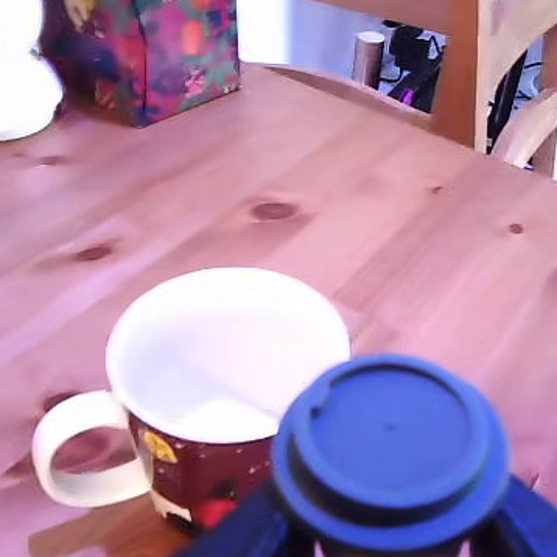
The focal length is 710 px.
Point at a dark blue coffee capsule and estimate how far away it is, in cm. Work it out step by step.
Location: (391, 458)
Opposite edges: (285, 417), (469, 533)
Apparent span = sqrt((469 - 285)**2 + (533 - 417)**2) = 218 px
Actual span ~ 3.0 cm
Distance = focal length * actual span / apparent span = 710 * 3.0 / 218 = 9.8 cm
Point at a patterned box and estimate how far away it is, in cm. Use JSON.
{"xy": [145, 14], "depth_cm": 44.3}
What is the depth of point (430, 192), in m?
0.47
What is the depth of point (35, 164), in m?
0.44
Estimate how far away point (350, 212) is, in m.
0.44
